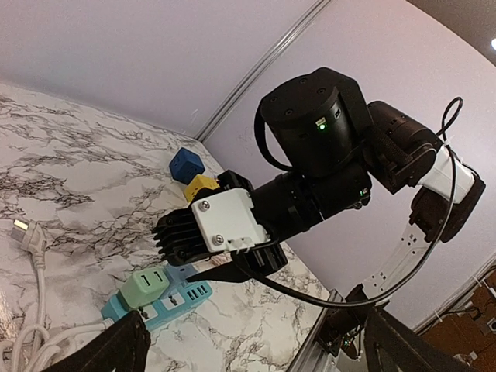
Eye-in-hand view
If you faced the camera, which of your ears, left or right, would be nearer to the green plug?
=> right
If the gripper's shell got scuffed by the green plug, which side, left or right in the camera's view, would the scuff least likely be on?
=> right
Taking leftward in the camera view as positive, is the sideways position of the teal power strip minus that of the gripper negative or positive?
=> positive
